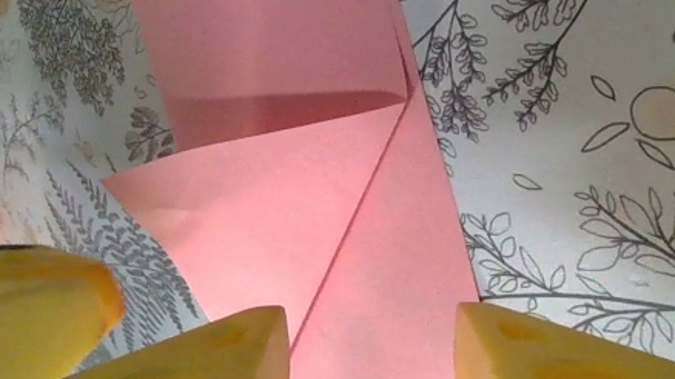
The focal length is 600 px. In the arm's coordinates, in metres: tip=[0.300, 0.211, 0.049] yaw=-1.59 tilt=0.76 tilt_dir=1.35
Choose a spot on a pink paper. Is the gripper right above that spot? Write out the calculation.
Pink paper: at (304, 197)
Going straight down, the gripper lands at: (496, 242)
Gap right in the image ≈ -0.053 m
Gap up in the image ≈ -0.005 m (measured in the arm's xy plane; from this camera angle, the point appears above the landing spot)
Image right, in the arm's axes = (cos(yaw), sin(yaw)) = (cos(-1.59), sin(-1.59)) = (-0.019, -1.000)
Image up, in the arm's axes = (-sin(yaw), cos(yaw)) = (1.000, -0.019)
Move = gap right · image right + gap up · image up = -0.053 · (-0.019, -1.000) + (-0.005) · (1.000, -0.019) = (-0.004, 0.053) m
Target = tip + move = (0.300, 0.211) + (-0.004, 0.053) = (0.296, 0.264) m
Distance to move = √((-0.004)² + 0.053²) = 0.053 m
Lined up (within 0.02 m)? 0.053 ≥ 0.02, so no
